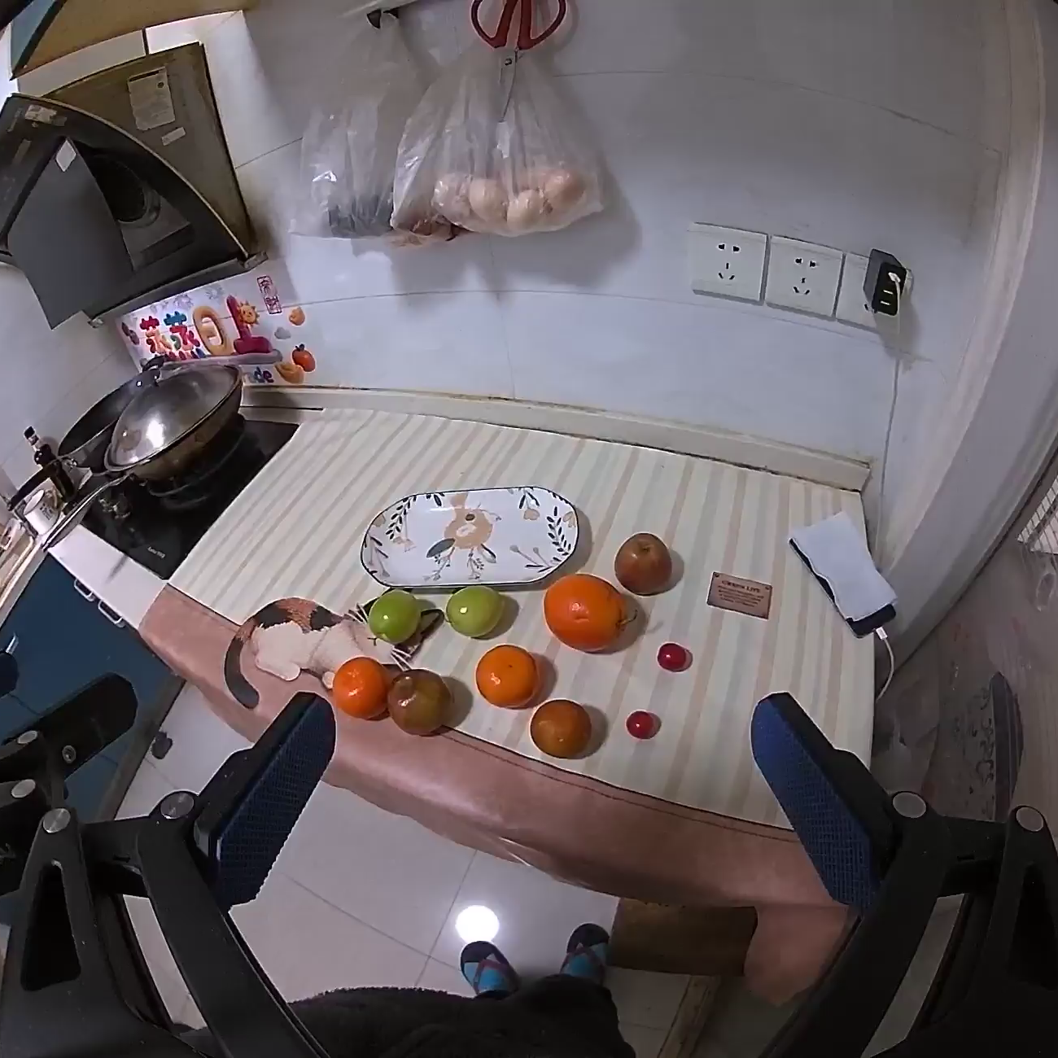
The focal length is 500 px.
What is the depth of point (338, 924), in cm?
91.5
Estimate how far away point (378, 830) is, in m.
1.09
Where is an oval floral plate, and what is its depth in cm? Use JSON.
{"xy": [503, 538], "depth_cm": 62.8}
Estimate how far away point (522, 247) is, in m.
0.56
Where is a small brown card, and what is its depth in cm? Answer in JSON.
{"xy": [729, 592], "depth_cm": 55.0}
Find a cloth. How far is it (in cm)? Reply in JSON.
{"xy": [832, 548], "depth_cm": 54.8}
